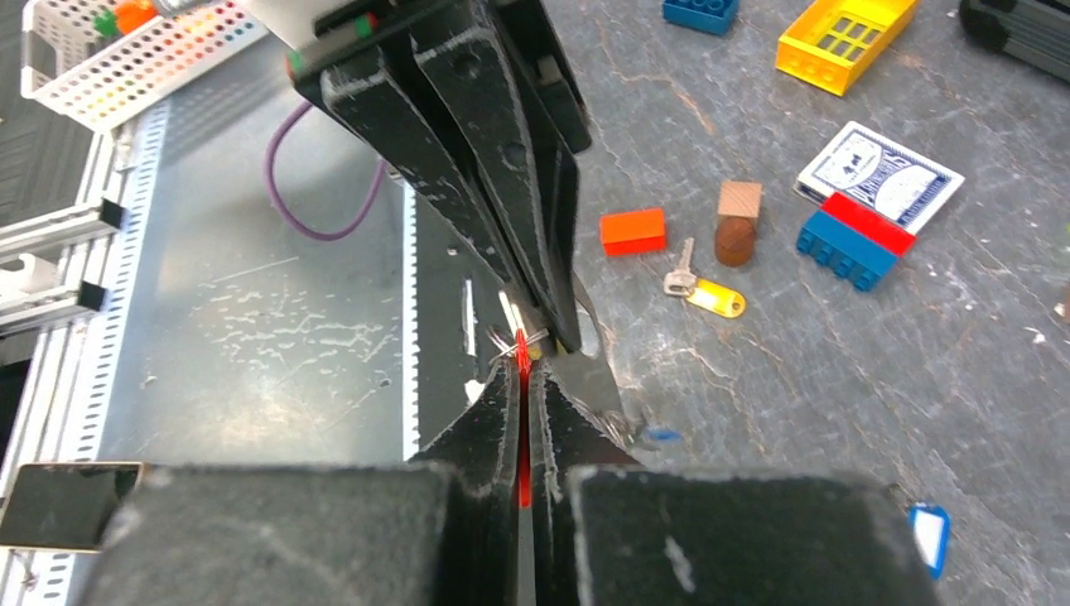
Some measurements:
Suppose a fan blew on the brown disc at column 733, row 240 from the side that faces the centre of the picture. Which way would it get pushed, right or left?
right

Would panning the wrist camera slightly left bring the brown disc nearer the image centre?
no

Rotating the image by a full turn, which half holds the yellow key at column 718, row 299, left or right?
right

